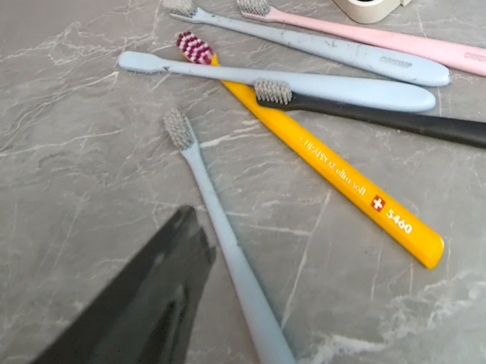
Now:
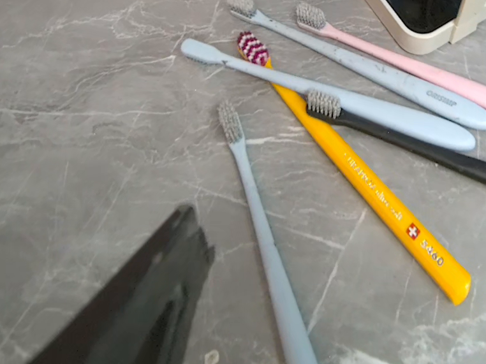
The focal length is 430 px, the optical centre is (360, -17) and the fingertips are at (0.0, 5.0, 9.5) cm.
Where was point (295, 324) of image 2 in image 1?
[266, 322]
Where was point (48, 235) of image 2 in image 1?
[3, 282]
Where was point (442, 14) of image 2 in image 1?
out of view
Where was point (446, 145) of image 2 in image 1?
[404, 109]
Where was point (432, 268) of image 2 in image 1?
[402, 237]
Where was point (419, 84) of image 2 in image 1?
[372, 52]
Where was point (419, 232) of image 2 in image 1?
[385, 203]
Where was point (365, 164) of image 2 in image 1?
[324, 144]
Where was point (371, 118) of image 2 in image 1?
[325, 96]
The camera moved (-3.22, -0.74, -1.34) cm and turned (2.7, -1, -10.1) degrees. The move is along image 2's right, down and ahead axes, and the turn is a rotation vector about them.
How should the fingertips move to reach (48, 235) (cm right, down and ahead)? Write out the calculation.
In image 1: (3, 282)
Lens distortion: small
Without the rotation = (3, 282) rotated by (-2.7, 1, 10.1) degrees = (-44, 239)
Parallax in x = -44 - 48 = -92 px
Pixels from centre = -44 - 360 = -404 px
Depth = (focal length * move right - pixels from centre * move ahead) / parallax = (430 * (-3.22) - (-404) * (-1.34)) / (-92) = (-1384.6 - 541.36) / (-92) = -1925.96 / (-92) = 20.9 cm
Right of the camera: about -15.2 cm
Down from the camera: about 11.5 cm
From the fingertips = (right, down, depth) - fingertips = (-15.2, 11.5, 20.9) - (0.0, 5.0, 9.5) = (-15.2, 6.5, 11.4) cm
Between the fingers? no
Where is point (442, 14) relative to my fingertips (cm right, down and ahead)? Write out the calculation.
In image 1: out of view, so can't triangulate
Depth by eye: about 28.4 cm
Right of the camera: about 5.5 cm
Down from the camera: about 1.9 cm
From the fingertips = (right, down, depth) - fingertips = (5.5, 1.9, 28.4) - (0.0, 5.0, 9.5) = (5.5, -3.1, 18.9) cm
Between the fingers? no
